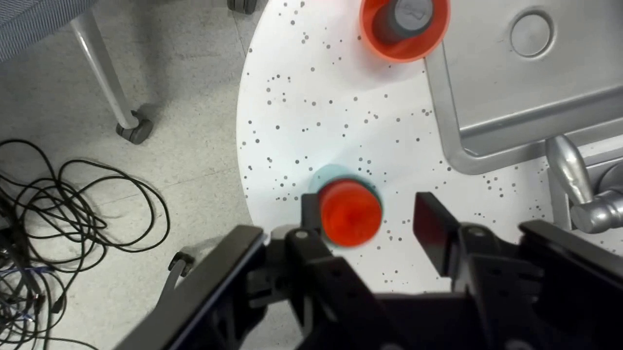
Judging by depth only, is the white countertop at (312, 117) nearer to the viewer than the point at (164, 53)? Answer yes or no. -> Yes.
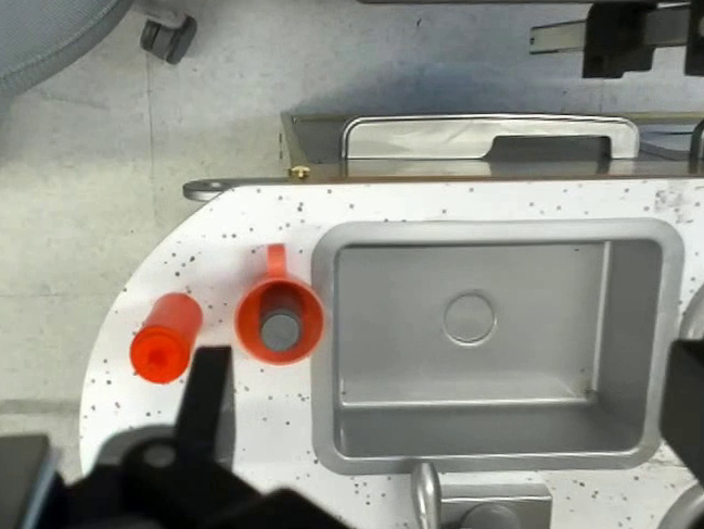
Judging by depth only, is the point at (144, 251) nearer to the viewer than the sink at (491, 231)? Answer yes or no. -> No.
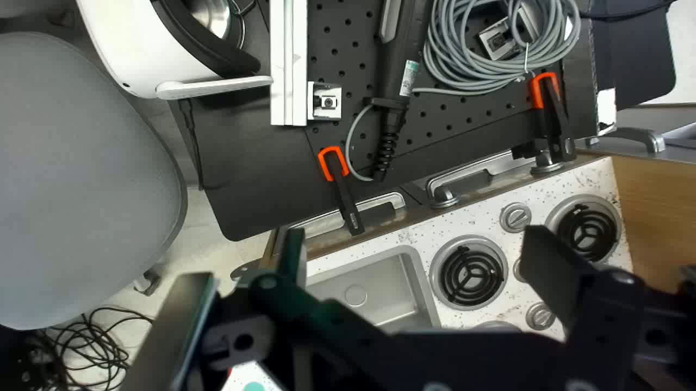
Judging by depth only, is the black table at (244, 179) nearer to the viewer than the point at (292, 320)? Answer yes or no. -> No.
